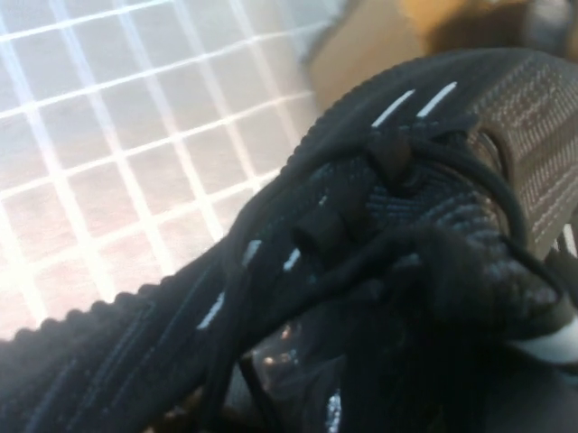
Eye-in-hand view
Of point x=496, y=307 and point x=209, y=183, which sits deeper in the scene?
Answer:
point x=209, y=183
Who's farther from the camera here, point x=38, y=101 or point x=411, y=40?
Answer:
point x=38, y=101
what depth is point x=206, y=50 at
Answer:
about 38.8 centimetres
